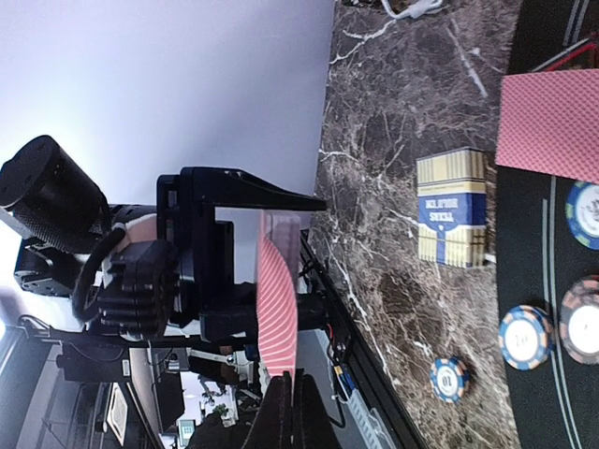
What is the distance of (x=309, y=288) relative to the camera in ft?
1.91

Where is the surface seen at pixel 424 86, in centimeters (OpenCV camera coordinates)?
(13.1, -13.6, 27.6)

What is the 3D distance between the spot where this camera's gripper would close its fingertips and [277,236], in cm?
7.5

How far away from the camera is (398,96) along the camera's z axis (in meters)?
0.32

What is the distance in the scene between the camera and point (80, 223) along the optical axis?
0.18 metres

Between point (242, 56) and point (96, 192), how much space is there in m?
0.42

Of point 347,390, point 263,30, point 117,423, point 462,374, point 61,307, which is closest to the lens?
point 462,374

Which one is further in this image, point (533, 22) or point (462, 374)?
point (462, 374)

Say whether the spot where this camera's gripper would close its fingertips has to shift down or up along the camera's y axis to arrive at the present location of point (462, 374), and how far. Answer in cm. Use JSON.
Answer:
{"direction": "down", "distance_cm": 7.0}

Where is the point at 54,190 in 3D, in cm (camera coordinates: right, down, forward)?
(-14.1, -2.1, 15.5)

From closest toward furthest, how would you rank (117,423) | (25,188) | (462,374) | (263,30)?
(25,188) < (462,374) < (263,30) < (117,423)

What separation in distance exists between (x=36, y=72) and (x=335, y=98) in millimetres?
564

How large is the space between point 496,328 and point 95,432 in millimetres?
5178

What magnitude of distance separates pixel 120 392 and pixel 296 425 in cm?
545.1

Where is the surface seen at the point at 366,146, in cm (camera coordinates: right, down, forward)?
(9.8, -10.2, 40.2)

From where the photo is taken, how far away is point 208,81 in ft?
1.71

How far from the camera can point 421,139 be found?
0.952ft

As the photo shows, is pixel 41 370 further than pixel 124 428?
No

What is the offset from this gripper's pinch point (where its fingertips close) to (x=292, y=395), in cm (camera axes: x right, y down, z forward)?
(0.0, -0.4, -1.2)

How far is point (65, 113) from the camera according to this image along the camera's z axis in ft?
1.55

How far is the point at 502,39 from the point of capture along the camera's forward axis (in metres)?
0.17

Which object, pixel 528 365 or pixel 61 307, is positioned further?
pixel 61 307

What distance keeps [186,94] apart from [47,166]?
0.43 metres

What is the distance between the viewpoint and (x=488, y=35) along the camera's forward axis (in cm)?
18.7

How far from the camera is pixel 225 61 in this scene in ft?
1.68

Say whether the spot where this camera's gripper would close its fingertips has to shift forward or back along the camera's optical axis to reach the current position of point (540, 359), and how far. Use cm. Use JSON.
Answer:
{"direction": "forward", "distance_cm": 5.0}

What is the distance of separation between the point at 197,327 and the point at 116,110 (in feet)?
1.33
